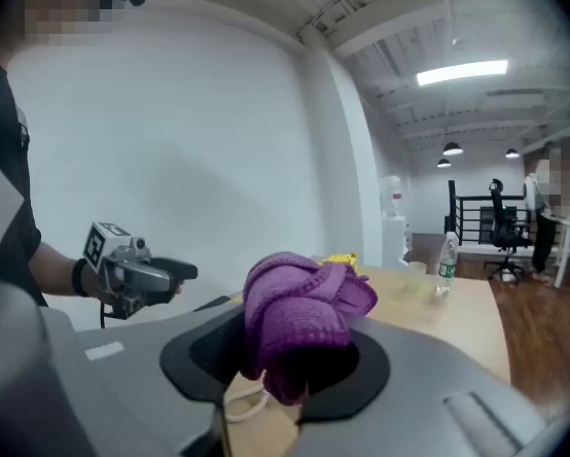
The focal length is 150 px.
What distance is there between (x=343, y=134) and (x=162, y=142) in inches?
46.44

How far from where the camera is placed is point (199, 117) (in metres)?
0.60

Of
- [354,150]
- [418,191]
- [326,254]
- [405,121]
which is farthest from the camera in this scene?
[418,191]

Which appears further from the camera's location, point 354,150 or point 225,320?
point 354,150

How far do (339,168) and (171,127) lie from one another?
3.695 ft

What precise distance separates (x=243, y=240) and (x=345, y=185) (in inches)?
34.41

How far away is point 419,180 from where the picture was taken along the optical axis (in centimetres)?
390.5

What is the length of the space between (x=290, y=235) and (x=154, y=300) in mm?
845

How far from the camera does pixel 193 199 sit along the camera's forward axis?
2.043ft

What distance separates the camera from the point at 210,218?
67.3 cm

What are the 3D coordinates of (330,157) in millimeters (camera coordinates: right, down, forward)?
(373, -571, 1179)

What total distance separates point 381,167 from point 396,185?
157.4cm

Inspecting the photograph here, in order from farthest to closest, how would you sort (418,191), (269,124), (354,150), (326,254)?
(418,191), (326,254), (354,150), (269,124)

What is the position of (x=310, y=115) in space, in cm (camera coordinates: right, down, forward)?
(21.5, -93.1, 112.0)

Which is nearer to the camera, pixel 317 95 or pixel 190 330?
pixel 190 330

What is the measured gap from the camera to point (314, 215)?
1147 millimetres

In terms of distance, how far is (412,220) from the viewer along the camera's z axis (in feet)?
13.78

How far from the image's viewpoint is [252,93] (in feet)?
2.57

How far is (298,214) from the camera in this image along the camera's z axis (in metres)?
1.04

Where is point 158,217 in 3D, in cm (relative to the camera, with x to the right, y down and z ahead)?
(-51.7, -4.6, 52.9)

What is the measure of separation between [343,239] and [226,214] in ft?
3.09

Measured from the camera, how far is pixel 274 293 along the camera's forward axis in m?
0.07

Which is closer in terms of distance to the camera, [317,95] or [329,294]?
[329,294]
